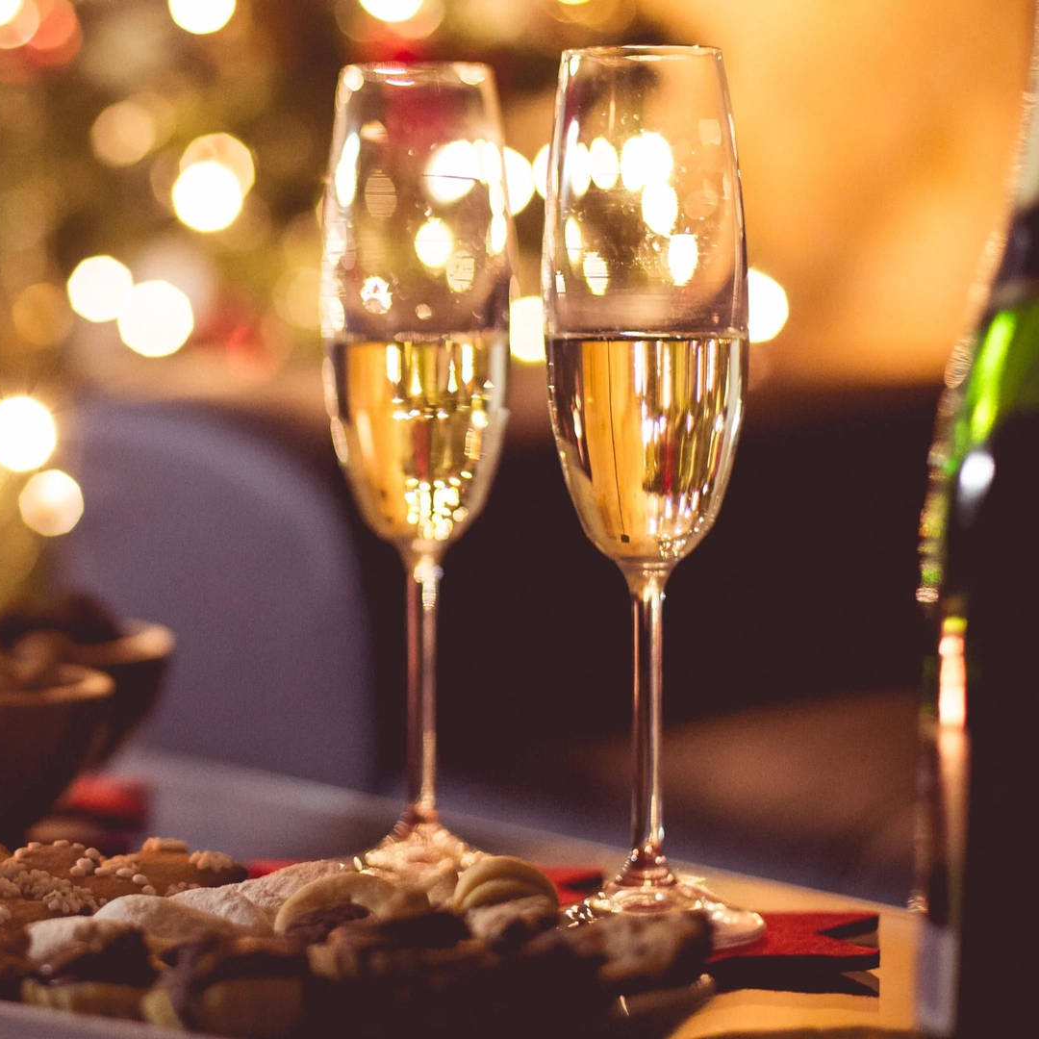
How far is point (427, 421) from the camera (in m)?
1.128
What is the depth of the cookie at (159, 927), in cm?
97.9
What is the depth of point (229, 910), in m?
1.002
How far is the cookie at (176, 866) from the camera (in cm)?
104.0
